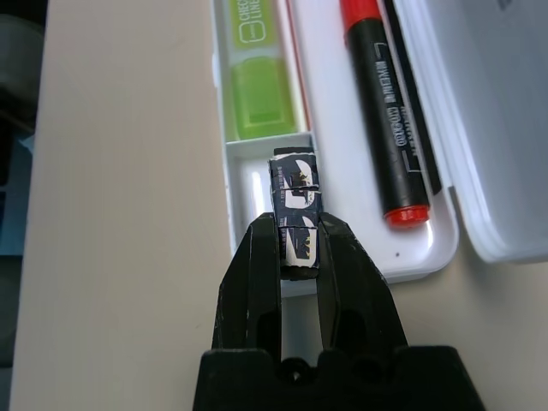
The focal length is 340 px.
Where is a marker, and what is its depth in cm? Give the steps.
Position in the image: (404, 197)
Edges: (364, 116), (405, 107)
Span in pixels = sqrt((405 - 364)**2 + (116 - 107)**2) = 42 px
Physical span ~ 1.6 cm
Distance = focal length * physical span / span in pixels = 340 * 1.6 / 42 = 13.0 cm
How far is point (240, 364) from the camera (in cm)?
6.0
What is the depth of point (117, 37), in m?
0.174
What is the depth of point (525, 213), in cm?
9.1
